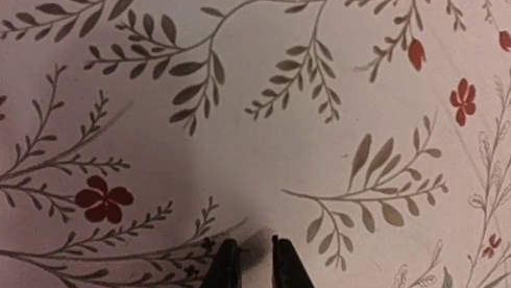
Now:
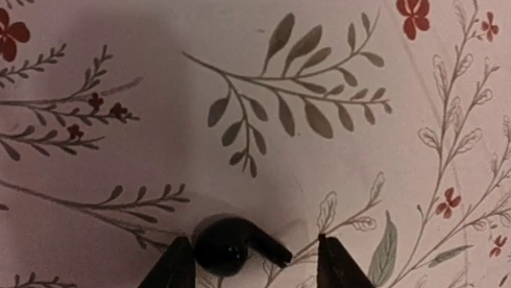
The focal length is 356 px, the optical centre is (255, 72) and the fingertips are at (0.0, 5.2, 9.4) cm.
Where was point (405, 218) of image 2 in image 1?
[458, 268]
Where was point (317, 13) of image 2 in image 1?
[389, 127]
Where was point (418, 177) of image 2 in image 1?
[468, 234]
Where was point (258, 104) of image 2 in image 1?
[345, 216]
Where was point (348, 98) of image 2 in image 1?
[415, 191]
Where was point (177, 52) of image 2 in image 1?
[277, 190]
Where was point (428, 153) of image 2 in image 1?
[475, 214]
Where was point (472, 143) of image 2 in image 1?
[510, 193]
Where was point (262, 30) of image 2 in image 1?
[346, 155]
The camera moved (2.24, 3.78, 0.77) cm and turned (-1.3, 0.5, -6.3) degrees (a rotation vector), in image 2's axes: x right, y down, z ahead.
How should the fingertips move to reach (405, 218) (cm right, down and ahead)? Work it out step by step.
Match in image 1: (458, 268)
Lens distortion: too large to triangulate
Estimated depth ≈ 11.9 cm
Right of the camera ≈ 5.7 cm
Down from the camera ≈ 5.5 cm
From the fingertips = (right, down, depth) − fingertips = (5.7, 5.5, 11.9) − (0.0, 5.2, 9.4) = (5.7, 0.3, 2.5) cm
If I closed now, would that point be between the fingertips? no
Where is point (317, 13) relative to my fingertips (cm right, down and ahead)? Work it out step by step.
Match in image 1: (389, 127)
Lens distortion: small
Corrected for the turn = (389, 127) rotated by (1.3, -0.5, 6.3) degrees = (379, 133)
Parallax in y = 133 − 13 = 120 px
Pixels from centre = 133 − 72 = 61 px
Depth = (focal length × move down − pixels from centre × move ahead) / parallax = (356 × 3.78 − 61 × 0.77) / 120 = (1345.68 − 46.97) / 120 = 1298.71 / 120 = 10.8 cm
Right of the camera = (x − centre x) × depth / focal length = (317 − 255) × 10.8 / 356 = 1.9 cm
Down from the camera = (y − centre y) × depth / focal length = (13 − 72) × 10.8 / 356 = -1.8 cm
From the fingertips = (right, down, depth) − fingertips = (1.9, -1.8, 10.8) − (0.0, 5.2, 9.4) = (1.9, -7.0, 1.4) cm
If I closed now, would that point be between the fingertips? no
